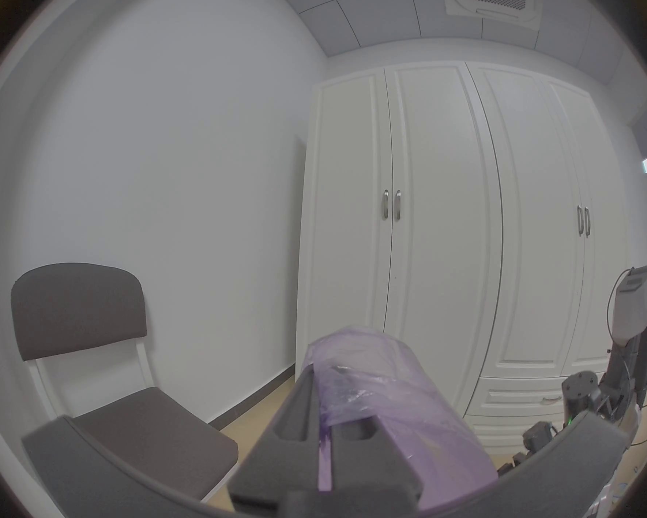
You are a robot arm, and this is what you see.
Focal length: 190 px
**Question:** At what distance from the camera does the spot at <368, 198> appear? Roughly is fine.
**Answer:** Approx. 71 cm.

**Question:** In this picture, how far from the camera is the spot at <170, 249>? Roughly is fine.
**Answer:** Approx. 51 cm.

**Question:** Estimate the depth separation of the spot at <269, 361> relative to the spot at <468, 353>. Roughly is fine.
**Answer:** Approx. 45 cm.

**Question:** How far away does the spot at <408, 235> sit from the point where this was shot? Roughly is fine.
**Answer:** Approx. 64 cm.

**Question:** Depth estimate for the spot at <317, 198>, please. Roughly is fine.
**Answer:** Approx. 81 cm.

